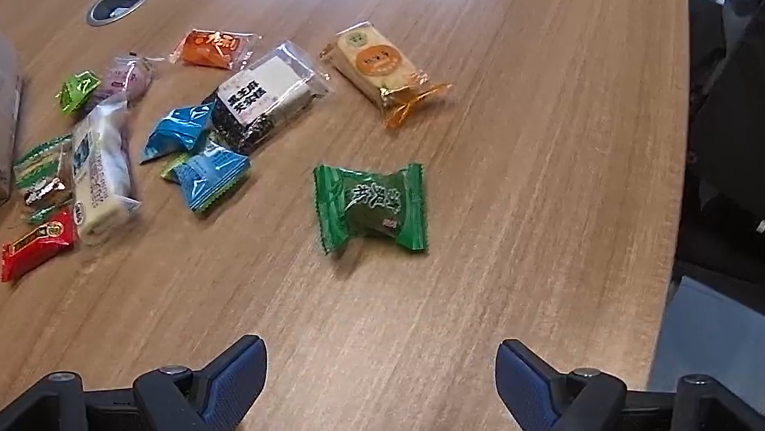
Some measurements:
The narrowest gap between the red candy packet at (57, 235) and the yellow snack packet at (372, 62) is 0.225 metres.
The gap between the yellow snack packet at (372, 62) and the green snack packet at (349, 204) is 0.043 metres.
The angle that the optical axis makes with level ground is 57 degrees.
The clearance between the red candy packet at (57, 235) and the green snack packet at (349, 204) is 0.185 metres.
